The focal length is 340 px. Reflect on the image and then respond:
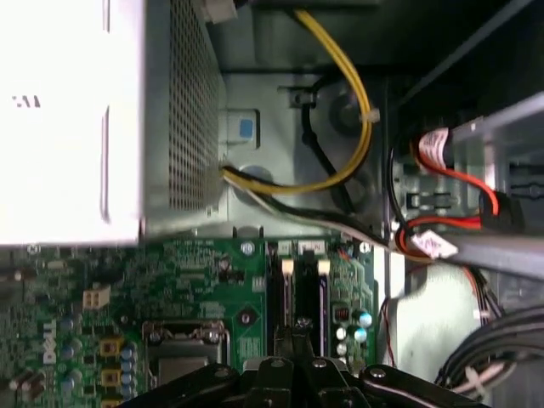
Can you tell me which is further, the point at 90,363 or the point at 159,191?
the point at 90,363

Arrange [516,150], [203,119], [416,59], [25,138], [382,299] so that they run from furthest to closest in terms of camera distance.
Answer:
[382,299]
[416,59]
[516,150]
[203,119]
[25,138]

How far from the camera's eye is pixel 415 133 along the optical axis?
16.3 cm

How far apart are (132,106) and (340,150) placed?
0.563 feet

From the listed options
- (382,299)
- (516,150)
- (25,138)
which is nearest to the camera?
(25,138)

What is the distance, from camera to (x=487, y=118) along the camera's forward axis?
0.424 feet

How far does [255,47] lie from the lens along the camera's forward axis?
7.33 inches

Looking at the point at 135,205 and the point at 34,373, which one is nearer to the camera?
the point at 135,205

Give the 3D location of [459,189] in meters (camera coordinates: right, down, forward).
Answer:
(0.122, -0.013, 0.217)

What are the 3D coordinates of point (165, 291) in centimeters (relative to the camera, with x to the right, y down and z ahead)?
(-6.5, 5.2, 20.8)

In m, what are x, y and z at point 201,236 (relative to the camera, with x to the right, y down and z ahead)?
(-0.044, 0.018, 0.212)

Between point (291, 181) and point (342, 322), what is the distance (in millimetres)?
93

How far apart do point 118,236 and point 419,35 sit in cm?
17.3

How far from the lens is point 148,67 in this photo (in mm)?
71

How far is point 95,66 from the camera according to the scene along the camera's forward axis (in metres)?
0.068

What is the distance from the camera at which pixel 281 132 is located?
22.2 centimetres

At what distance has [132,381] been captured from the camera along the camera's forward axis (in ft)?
0.664

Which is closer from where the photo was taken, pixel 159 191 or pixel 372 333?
pixel 159 191

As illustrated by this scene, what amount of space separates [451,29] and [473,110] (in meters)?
0.053

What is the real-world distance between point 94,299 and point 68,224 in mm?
150

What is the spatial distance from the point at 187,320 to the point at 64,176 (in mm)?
155

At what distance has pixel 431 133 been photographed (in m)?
0.157

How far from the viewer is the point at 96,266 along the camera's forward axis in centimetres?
20.7
